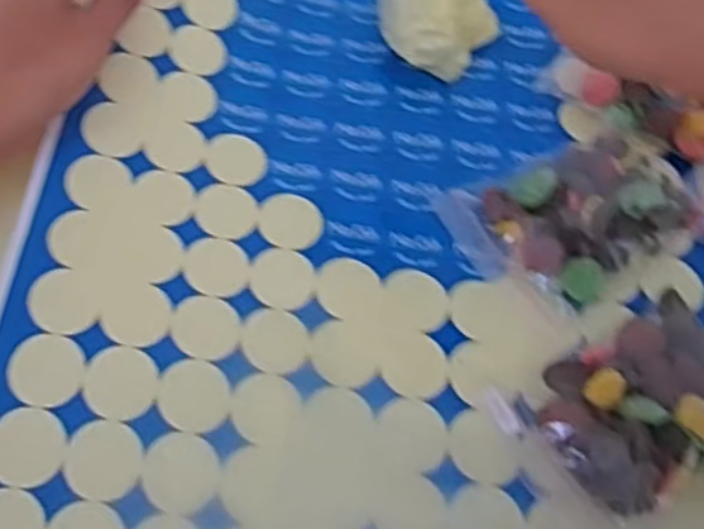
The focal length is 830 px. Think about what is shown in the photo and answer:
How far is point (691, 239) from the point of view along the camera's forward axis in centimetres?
42.9

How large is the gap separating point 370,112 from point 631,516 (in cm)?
21.5

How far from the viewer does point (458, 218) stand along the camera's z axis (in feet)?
1.331

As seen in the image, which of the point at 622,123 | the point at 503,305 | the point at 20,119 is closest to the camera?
the point at 20,119

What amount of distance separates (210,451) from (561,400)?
5.69 inches

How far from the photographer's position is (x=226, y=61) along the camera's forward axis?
1.393 feet

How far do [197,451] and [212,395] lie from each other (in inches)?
0.90

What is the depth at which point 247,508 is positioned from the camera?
328 millimetres

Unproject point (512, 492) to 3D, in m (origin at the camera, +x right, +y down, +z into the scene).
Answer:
(0.061, 0.088, 0.352)

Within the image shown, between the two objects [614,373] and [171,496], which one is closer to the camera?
[171,496]

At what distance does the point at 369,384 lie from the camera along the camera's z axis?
0.363 m

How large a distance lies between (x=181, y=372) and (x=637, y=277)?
0.217 meters

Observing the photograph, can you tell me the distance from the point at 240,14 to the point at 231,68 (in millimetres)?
38

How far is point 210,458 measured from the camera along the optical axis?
0.331 metres

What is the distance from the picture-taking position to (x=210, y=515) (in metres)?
0.323

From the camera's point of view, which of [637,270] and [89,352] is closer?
[89,352]

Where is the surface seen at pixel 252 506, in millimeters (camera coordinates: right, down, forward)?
(-40, 91, 328)

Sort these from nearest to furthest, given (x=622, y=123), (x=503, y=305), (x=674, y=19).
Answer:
(x=674, y=19)
(x=503, y=305)
(x=622, y=123)

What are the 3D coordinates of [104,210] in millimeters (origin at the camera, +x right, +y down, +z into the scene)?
(-113, -24, 368)

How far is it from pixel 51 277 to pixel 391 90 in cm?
20.2

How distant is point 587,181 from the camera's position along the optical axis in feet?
1.323

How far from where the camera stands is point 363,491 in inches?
13.43

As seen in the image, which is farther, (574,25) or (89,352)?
(89,352)
